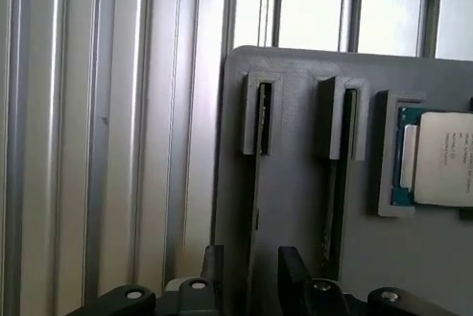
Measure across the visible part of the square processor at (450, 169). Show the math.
True size: about 4.2 cm
Edge pixels: (449, 206), (454, 113)
Size in pixels = sqrt((454 - 449)^2 + (206 - 113)^2) = 93 px
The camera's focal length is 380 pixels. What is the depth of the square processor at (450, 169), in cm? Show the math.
Depth = focal length * true size / size in pixels = 380 * 4.2 / 93 = 17.2 cm
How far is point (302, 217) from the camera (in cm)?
18.3
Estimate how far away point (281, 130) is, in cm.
18.1
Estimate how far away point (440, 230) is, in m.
0.184
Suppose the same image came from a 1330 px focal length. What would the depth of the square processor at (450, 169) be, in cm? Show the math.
Depth = focal length * true size / size in pixels = 1330 * 4.2 / 93 = 60.1 cm
